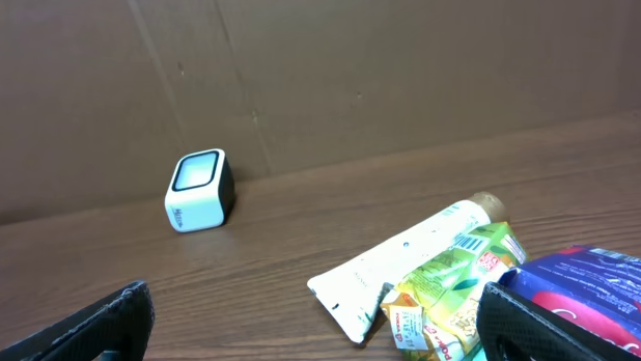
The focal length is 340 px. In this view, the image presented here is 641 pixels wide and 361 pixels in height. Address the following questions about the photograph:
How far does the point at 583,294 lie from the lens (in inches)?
7.33

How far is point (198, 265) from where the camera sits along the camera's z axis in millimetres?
444

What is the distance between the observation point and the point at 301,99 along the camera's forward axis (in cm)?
58.4

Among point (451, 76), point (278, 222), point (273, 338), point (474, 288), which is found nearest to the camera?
point (474, 288)

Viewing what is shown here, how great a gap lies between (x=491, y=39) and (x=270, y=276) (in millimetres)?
481

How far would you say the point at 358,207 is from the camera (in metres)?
0.481

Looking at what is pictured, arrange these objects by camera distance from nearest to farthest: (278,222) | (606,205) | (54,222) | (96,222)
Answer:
1. (606,205)
2. (278,222)
3. (96,222)
4. (54,222)

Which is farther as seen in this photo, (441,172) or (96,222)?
(96,222)

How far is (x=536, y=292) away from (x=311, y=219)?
318 mm

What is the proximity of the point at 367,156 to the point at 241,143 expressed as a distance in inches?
9.36

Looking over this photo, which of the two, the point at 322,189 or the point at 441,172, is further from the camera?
the point at 322,189

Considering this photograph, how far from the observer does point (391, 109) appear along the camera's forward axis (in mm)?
583

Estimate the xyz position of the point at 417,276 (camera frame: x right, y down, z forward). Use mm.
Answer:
(81, 80, 284)

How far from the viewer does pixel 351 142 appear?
2.015 feet

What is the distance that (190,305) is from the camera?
0.377 m

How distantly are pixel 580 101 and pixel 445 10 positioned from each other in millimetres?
273

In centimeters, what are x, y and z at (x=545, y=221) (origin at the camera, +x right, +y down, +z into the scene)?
(24.4, 4.5, 36.9)

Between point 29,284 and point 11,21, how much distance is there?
0.443m

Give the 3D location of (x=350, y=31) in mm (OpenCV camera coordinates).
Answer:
(47, -236, 531)

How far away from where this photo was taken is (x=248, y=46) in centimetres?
55.0

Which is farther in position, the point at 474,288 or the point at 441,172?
the point at 441,172

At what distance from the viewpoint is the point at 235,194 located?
616 mm

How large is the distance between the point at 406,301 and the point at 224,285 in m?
0.226
